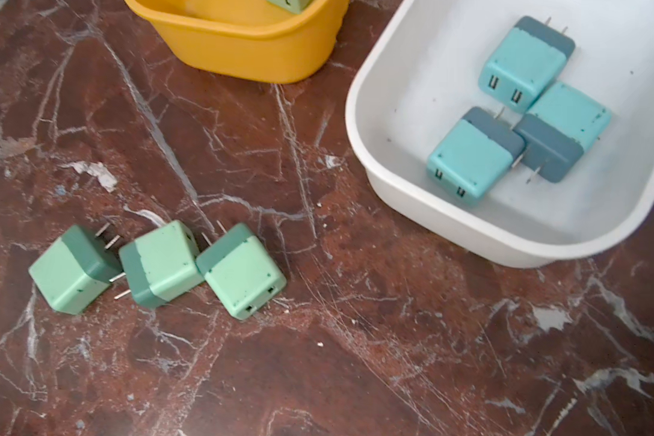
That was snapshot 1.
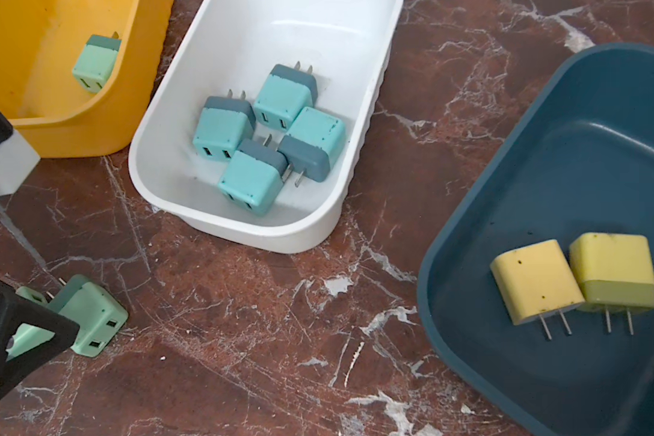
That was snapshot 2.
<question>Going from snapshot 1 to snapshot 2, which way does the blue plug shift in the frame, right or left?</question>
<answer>left</answer>
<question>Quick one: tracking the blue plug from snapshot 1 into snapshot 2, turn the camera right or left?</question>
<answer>left</answer>
